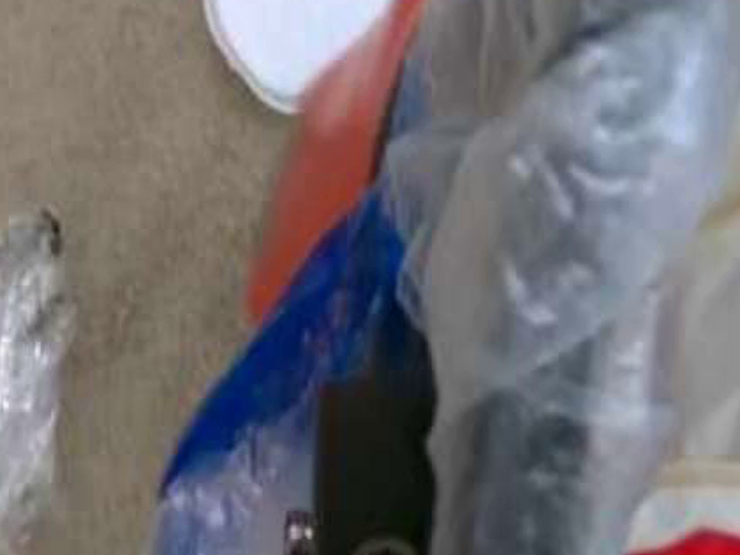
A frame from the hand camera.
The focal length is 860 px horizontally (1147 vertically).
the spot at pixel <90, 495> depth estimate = 412 millimetres
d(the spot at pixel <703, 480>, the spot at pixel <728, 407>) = 16 millimetres
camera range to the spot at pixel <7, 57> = 424 millimetres
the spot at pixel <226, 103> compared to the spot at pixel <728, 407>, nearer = The spot at pixel <728, 407>
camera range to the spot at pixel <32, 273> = 392 millimetres
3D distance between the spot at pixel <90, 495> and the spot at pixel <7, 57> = 167 millimetres
